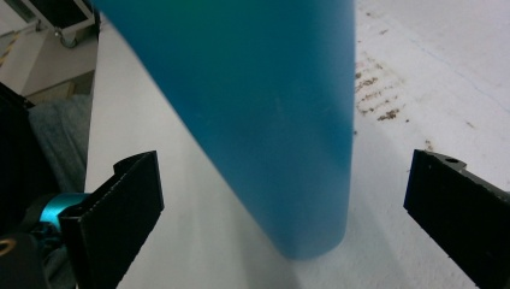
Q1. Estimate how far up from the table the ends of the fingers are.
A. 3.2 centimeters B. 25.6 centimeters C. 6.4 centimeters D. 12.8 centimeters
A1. C

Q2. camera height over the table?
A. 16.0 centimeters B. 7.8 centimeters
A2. A

